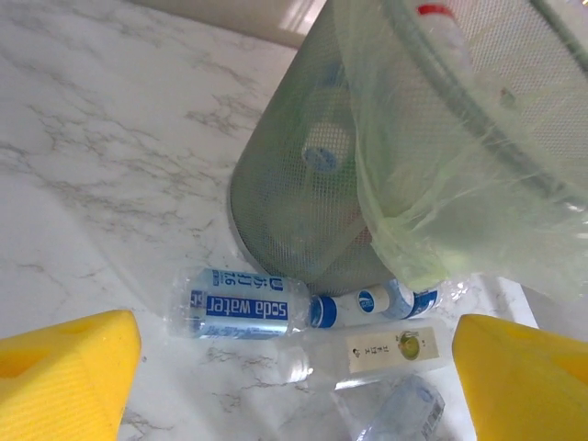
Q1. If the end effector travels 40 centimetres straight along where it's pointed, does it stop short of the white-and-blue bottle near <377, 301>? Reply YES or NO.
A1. NO.

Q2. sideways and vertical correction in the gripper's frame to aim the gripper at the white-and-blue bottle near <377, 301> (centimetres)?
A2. 8.8 to the right; 20.3 down

